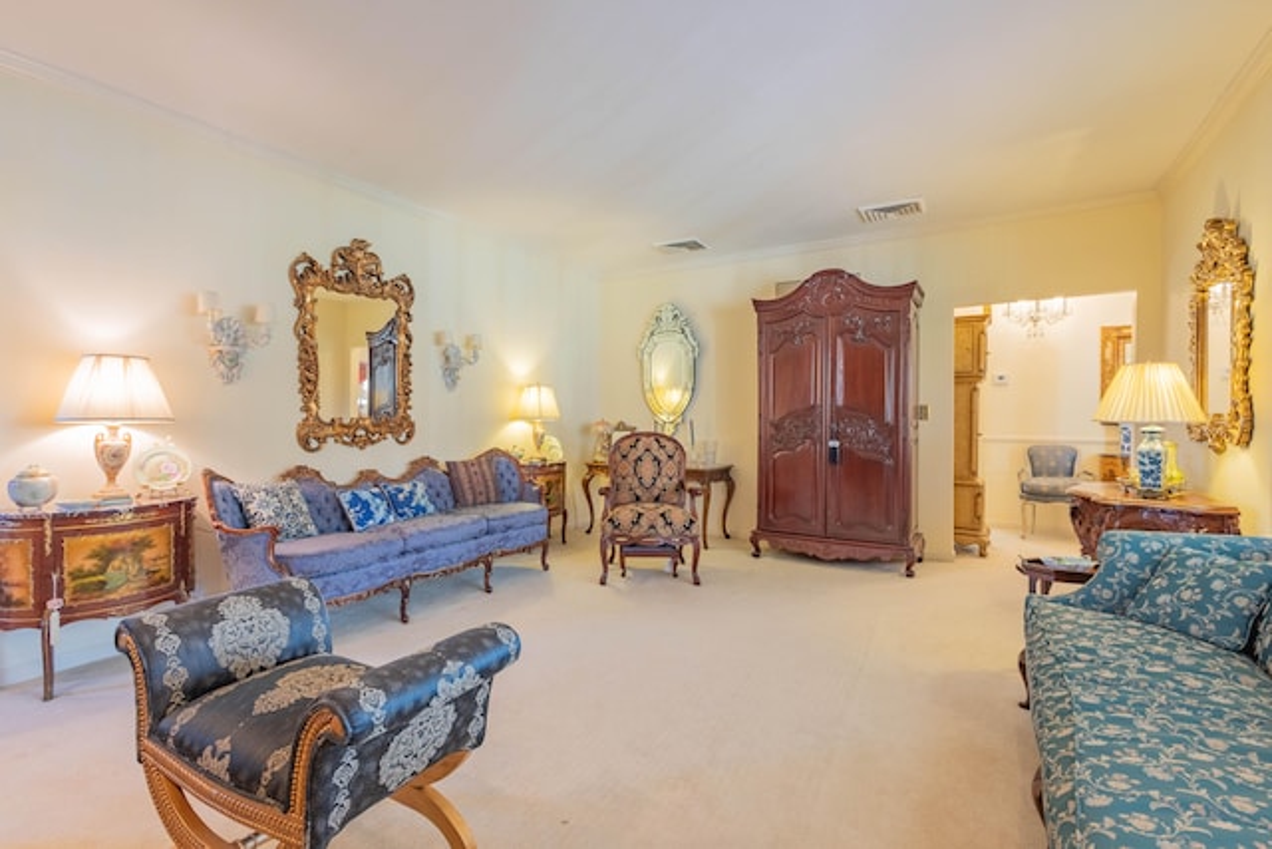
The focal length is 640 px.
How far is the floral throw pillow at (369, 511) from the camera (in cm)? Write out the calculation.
Endpoints: (345, 515), (389, 501)
True size ≈ 30.2 cm
Size in the image = √((389 − 345)² + (515 − 501)²) = 46 px
Distance from the camera = focal length × true size / size in the image = 640 × 30.2 / 46 = 420.2 cm
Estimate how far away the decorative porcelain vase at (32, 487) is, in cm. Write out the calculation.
Endpoints: (6, 487), (57, 487)
True size ≈ 23.2 cm
Size in the image = 57 − 6 = 51 px
Distance from the camera = focal length × true size / size in the image = 640 × 23.2 / 51 = 291.1 cm
